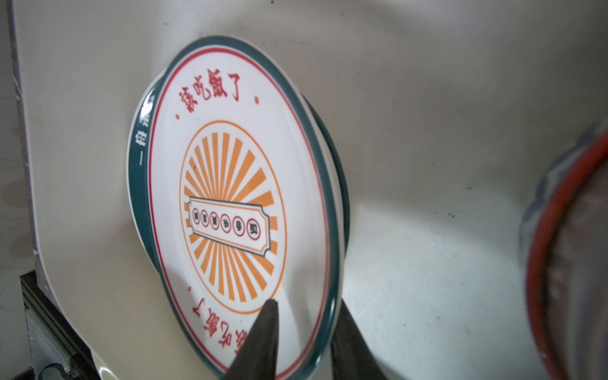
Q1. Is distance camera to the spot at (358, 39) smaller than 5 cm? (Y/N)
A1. N

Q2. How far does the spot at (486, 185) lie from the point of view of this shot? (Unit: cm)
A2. 10.0 cm

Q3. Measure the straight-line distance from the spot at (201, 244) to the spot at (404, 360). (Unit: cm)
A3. 15.0 cm

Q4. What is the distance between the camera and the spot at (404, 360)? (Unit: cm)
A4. 13.2 cm

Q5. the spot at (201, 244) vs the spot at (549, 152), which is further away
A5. the spot at (201, 244)

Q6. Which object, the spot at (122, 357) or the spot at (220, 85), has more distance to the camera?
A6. the spot at (122, 357)

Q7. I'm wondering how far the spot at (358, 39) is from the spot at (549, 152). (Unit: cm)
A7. 9.7 cm

